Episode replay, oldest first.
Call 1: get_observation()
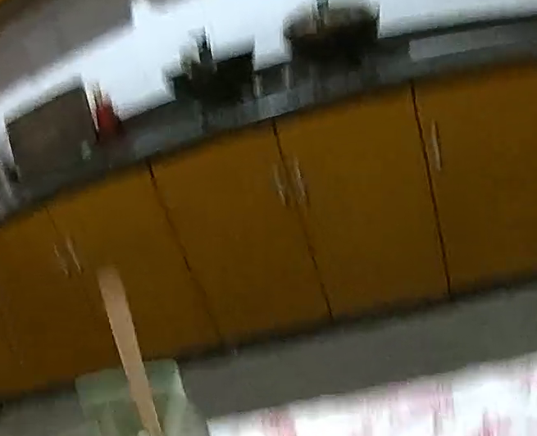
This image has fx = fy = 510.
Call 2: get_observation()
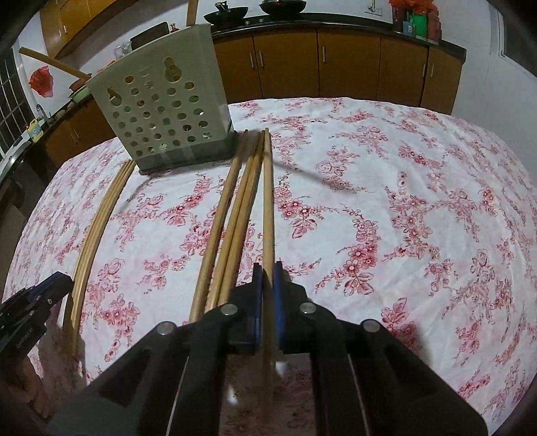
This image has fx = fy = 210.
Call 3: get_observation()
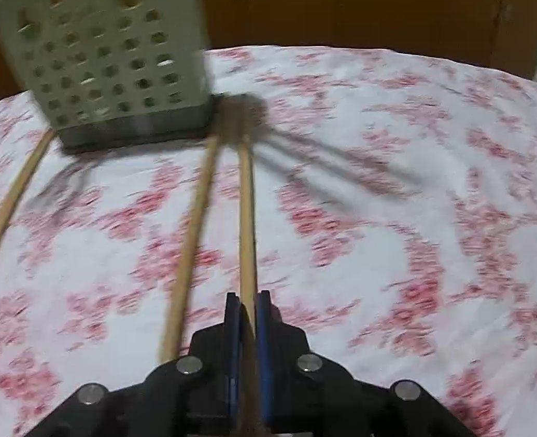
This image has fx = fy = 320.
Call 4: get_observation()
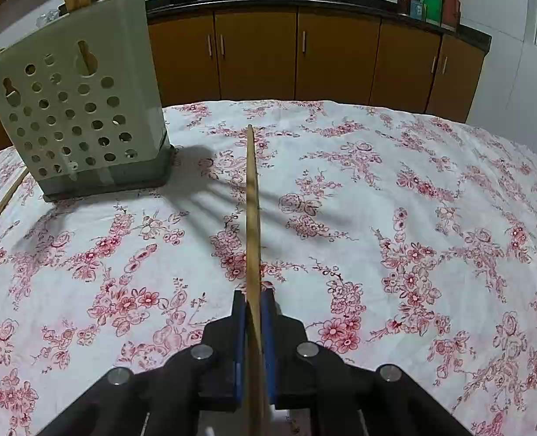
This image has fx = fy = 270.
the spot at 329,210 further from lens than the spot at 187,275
Yes
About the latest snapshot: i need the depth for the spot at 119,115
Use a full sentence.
The estimated depth of the spot at 119,115 from the camera is 0.15 m.
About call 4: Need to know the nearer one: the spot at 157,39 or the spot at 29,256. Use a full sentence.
The spot at 157,39 and the spot at 29,256 differ in depth, and the closer of them is the spot at 29,256.
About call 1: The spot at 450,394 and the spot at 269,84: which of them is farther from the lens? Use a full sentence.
Of the spot at 450,394 and the spot at 269,84, the camera is farther from the spot at 269,84.
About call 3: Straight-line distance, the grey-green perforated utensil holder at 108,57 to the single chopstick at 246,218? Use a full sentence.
Measured point to point, the grey-green perforated utensil holder at 108,57 and the single chopstick at 246,218 are 0.13 m apart.
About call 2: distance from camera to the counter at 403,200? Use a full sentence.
The counter at 403,200 has a depth from the camera of 0.15 m.
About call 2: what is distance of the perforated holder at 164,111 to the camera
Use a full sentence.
The distance between the camera and the perforated holder at 164,111 comes out to 0.16 m.
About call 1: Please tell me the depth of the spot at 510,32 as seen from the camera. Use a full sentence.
Measured from the camera, the spot at 510,32 is 1.67 m away.
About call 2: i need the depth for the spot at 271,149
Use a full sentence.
The depth at the spot at 271,149 is 0.21 m.
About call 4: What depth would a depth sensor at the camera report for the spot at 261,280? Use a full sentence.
As far as I can tell, the spot at 261,280 is 0.14 m from the camera.
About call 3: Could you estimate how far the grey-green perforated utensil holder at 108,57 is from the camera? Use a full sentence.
The grey-green perforated utensil holder at 108,57 has a depth from the camera of 0.16 m.
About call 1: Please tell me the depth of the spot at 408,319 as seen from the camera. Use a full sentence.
The z-distance from the camera to the spot at 408,319 is 1.56 m.
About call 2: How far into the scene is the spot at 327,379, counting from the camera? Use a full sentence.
The camera is separated from the spot at 327,379 by 0.04 m.
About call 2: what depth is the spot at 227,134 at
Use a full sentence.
The distance between the lens and the spot at 227,134 is 0.20 m.
